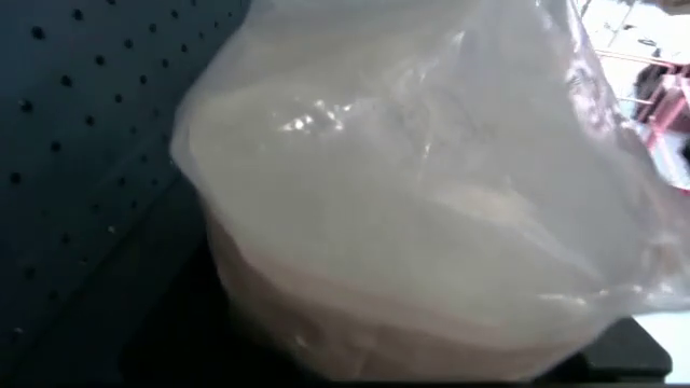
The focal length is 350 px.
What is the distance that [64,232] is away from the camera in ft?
0.706

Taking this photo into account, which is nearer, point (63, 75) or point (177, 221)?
point (63, 75)

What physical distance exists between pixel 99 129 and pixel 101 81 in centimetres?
3.0

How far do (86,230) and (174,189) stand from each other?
75mm

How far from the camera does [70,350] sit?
0.208 metres

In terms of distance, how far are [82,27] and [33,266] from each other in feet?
0.456

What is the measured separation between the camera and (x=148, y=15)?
24.8cm

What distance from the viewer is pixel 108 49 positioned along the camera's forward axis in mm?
220

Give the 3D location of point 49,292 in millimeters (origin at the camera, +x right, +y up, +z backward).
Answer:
(-177, -55, -213)

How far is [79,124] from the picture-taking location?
0.210 m

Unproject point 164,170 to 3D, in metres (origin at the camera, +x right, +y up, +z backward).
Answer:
(-0.146, 0.025, -0.290)

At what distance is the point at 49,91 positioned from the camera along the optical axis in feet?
0.625

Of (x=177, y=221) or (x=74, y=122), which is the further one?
(x=177, y=221)

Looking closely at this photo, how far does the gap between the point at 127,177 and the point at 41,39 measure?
0.097 m

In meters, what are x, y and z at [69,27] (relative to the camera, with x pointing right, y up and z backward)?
(-0.151, 0.096, -0.195)

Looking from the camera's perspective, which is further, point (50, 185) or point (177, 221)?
point (177, 221)

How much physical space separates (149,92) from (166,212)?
3.59 inches

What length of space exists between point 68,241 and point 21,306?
40 millimetres

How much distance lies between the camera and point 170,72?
276 millimetres

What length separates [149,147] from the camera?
0.268m

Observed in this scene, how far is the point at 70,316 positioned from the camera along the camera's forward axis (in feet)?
0.725
